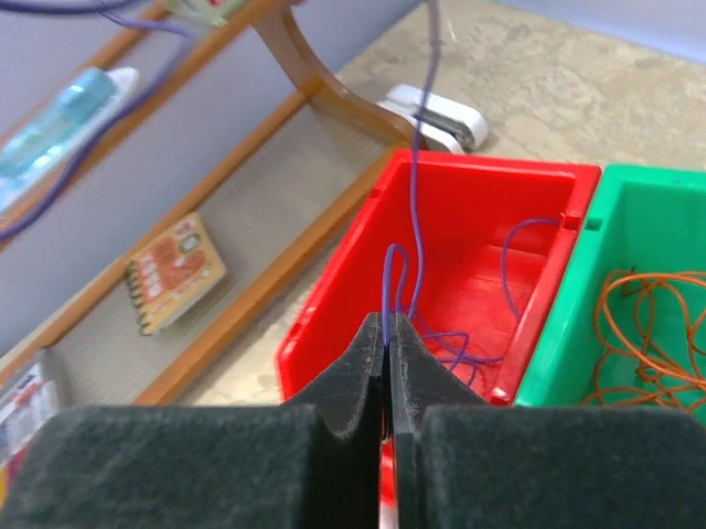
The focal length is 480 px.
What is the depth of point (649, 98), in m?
0.331
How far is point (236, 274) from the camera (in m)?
0.397
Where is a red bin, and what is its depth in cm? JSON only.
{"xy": [472, 226], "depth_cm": 30.4}
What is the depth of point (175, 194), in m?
0.536
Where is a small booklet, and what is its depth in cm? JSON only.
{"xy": [173, 269], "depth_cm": 40.6}
